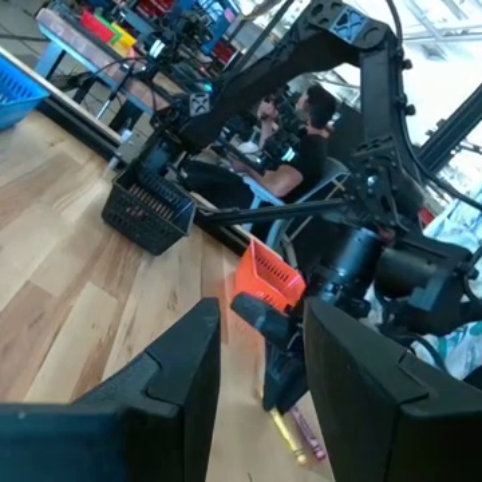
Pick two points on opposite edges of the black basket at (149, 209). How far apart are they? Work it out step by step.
True span ≈ 10.4 cm
Edge pixels: (113, 187), (186, 234)
Span in pixels = √((186 - 113)² + (234 - 187)²) = 87 px
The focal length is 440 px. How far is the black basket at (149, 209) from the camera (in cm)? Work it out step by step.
Distance from the camera = focal length · true span / span in pixels = 440 · 10.4 / 87 = 52.6 cm
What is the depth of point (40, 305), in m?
0.352
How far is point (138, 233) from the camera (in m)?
0.543
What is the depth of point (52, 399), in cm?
28.9
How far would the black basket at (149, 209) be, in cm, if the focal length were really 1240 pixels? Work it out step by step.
Distance from the camera = focal length · true span / span in pixels = 1240 · 10.4 / 87 = 148.2 cm
